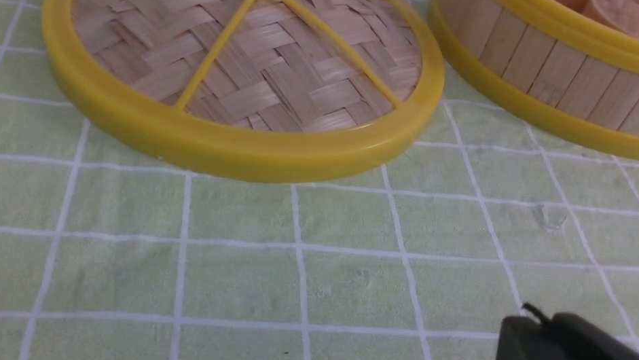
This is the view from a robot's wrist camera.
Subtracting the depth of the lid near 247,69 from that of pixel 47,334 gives -89 millimetres.
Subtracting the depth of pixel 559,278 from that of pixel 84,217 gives -38 millimetres.
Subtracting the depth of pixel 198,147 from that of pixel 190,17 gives 40 millimetres.
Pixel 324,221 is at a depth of 271 millimetres.
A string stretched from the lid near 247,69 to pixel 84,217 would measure 103 millimetres.
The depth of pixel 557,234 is 301 millimetres.
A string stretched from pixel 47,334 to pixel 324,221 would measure 121 millimetres.
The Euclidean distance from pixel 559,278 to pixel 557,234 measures 30 millimetres.
